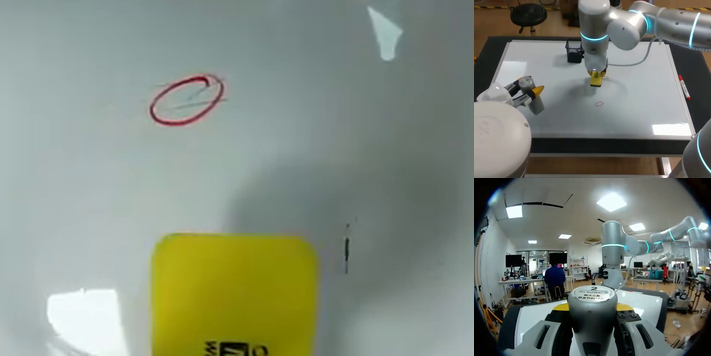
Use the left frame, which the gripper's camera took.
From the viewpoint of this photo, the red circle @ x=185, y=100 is 17.1 centimeters away.
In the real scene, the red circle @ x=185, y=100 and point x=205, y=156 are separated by 3.1 centimeters, point to point.
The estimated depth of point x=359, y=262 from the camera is 16.3 centimeters.
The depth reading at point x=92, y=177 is 16.7 centimeters.
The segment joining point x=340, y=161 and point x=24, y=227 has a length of 16.9 centimeters.
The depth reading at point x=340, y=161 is 16.8 centimeters.
